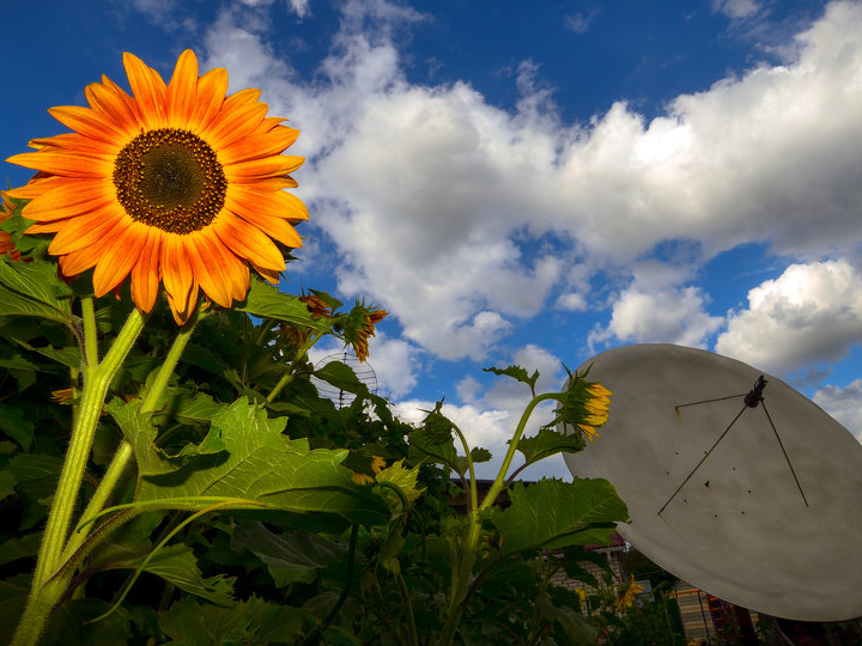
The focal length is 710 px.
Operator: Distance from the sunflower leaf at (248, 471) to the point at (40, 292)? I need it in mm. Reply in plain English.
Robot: Roughly 188 mm.
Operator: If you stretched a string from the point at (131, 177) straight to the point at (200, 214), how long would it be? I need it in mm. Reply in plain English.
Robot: Approximately 54 mm.
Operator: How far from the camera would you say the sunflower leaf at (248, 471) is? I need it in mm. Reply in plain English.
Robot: It's 423 mm away.
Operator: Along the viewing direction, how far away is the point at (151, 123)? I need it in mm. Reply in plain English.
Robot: About 526 mm from the camera.
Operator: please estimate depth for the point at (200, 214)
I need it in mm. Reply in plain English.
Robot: Roughly 516 mm from the viewpoint.
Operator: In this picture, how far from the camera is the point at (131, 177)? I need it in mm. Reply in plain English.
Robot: 507 mm.
